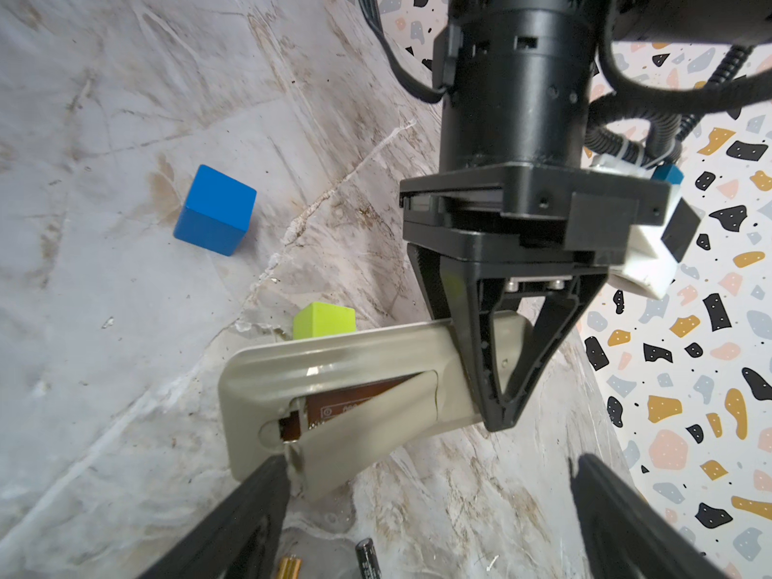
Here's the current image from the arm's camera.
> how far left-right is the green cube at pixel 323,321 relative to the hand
Left by 6.4 centimetres.
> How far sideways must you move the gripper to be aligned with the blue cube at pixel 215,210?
Left by 11.4 centimetres.
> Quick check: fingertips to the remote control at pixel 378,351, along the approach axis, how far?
4.1 centimetres.
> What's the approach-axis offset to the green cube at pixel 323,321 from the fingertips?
10.4 centimetres.
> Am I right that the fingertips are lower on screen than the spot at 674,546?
No.
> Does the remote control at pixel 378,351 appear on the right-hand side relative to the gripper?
No.
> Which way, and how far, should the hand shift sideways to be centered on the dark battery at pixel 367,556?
Left by 3.6 centimetres.
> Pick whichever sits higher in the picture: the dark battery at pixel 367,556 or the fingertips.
The fingertips.
